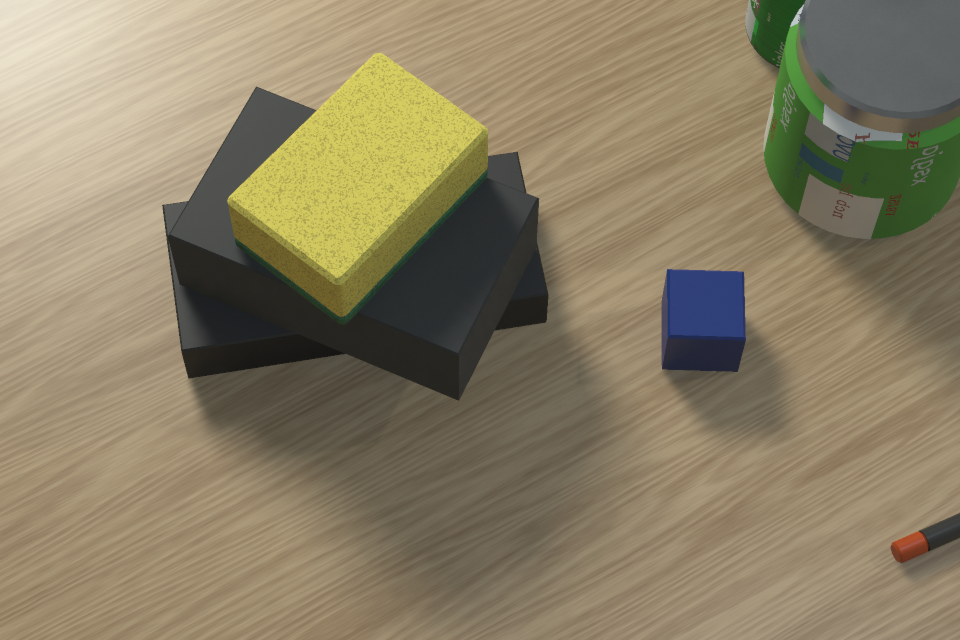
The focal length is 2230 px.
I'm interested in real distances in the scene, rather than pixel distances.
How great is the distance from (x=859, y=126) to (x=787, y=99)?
39 mm

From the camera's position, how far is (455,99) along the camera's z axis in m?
1.021

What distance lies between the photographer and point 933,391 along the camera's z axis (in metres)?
0.957

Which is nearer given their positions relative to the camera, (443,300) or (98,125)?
(443,300)

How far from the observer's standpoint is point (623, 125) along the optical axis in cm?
101.6

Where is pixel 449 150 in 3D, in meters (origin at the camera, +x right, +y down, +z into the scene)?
(-0.012, -0.067, 0.883)

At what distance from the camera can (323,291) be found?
87.2 centimetres

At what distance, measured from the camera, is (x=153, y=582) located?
91.6 centimetres

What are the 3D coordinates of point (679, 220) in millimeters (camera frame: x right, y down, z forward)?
(89, -44, 994)

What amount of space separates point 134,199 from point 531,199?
193 mm

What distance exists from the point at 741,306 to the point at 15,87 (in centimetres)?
34.9

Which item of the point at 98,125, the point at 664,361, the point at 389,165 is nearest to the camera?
the point at 389,165

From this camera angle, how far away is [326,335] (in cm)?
92.4

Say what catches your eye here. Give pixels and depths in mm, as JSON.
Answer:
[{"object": "sponge", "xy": [359, 187], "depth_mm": 875}]

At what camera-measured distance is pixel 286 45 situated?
1034mm

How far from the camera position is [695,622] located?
90.9cm
